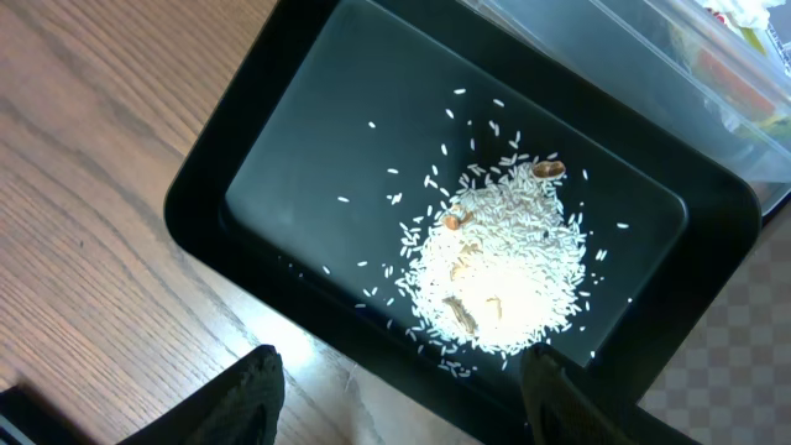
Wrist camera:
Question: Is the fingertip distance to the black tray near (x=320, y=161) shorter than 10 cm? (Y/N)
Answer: N.

